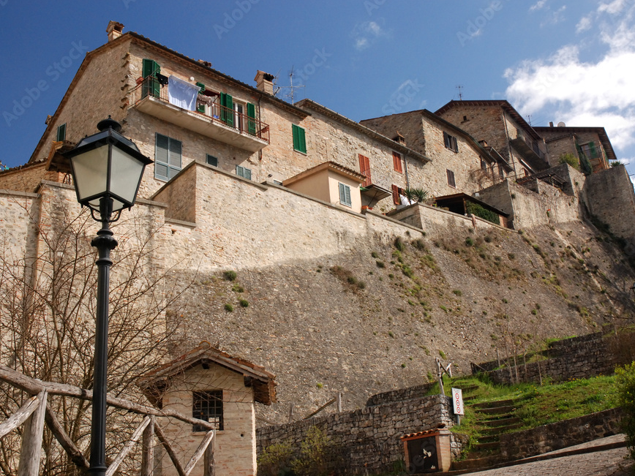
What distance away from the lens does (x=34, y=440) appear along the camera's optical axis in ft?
14.6

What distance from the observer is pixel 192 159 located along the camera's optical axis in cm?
2315

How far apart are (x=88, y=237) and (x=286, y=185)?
1190 cm

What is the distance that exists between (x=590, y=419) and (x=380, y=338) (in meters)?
9.28

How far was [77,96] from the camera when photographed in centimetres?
2514

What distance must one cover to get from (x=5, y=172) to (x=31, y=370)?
14849 mm

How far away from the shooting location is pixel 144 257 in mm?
17155

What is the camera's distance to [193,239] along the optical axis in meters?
18.5

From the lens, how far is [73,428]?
619cm

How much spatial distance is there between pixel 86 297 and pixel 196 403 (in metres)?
5.67

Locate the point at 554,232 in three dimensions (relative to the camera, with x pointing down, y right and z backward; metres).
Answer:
(-0.30, 13.94, -35.80)

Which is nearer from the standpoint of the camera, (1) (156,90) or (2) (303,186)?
(1) (156,90)

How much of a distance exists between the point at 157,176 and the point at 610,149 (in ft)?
149

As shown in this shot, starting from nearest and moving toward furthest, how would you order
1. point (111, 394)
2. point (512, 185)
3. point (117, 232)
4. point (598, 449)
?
point (111, 394) < point (598, 449) < point (117, 232) < point (512, 185)

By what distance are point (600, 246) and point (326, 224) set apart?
74.1ft

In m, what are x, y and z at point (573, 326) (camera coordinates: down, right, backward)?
(4.10, 11.85, -28.14)

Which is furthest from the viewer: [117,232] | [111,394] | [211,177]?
[211,177]

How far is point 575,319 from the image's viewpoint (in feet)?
94.1

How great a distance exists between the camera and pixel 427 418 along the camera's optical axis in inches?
510

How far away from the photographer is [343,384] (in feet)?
57.7

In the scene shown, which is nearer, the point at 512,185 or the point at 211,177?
the point at 211,177

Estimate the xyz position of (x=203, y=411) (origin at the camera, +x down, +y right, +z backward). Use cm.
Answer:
(316, -207, -1120)
